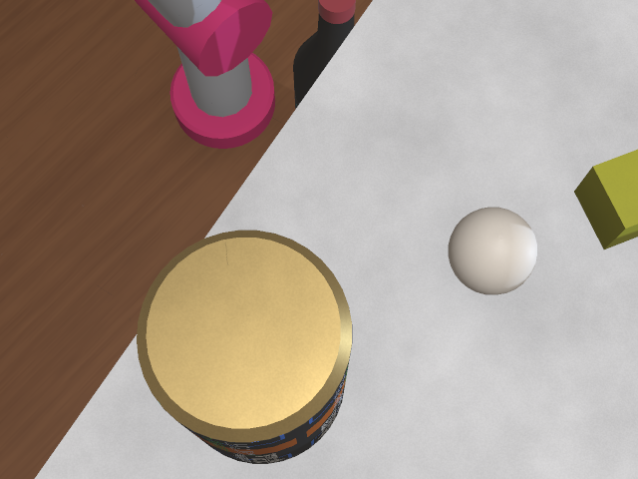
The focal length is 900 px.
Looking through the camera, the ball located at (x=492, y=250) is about 38.9 cm away.
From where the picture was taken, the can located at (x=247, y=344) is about 30.4 cm away.
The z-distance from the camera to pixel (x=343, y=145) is 44.6 cm.
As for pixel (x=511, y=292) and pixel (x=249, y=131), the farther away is pixel (x=249, y=131).
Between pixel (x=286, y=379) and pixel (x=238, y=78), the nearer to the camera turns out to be pixel (x=286, y=379).
